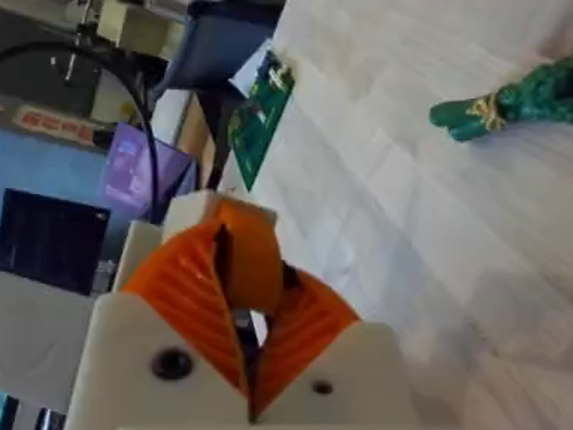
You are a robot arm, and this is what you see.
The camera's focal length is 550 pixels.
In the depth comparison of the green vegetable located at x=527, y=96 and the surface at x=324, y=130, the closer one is the green vegetable located at x=527, y=96.
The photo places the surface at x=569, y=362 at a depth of 0.251 meters.
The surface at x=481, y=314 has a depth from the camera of 0.305 meters.
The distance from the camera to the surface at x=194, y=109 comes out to 1.858 meters.
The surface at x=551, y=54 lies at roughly 0.306 meters from the camera.
